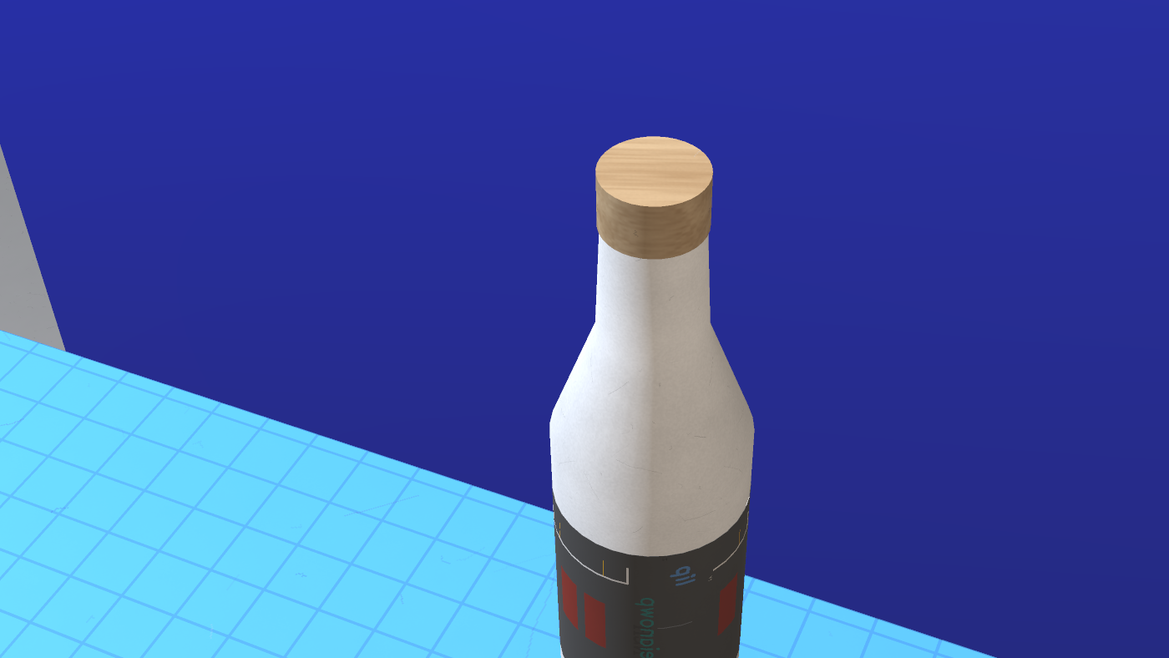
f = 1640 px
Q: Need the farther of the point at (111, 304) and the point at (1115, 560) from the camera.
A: The point at (111, 304)
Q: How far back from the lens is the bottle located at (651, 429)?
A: About 17.7 inches
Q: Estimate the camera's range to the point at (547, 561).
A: About 24.5 inches
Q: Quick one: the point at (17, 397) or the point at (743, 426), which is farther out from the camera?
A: The point at (17, 397)
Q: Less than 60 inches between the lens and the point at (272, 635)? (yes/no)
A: Yes
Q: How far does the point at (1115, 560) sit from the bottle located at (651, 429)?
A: About 25.7 inches
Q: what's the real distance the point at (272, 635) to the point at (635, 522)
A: About 7.7 inches
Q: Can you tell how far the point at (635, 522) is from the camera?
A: About 18.3 inches
